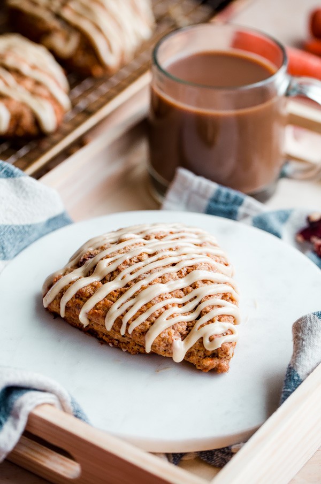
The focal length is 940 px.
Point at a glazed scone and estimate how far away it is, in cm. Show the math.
Pixel: (152, 294)
Edges: (54, 273), (238, 313)
Size in the image = √((238 − 54)² + (313 − 273)²) = 188 px
Physical size ≈ 9.8 cm
Depth = focal length × physical size / size in the image = 940 × 9.8 / 188 = 49.0 cm
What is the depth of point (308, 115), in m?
0.669
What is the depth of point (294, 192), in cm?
65.8
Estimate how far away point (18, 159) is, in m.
0.671
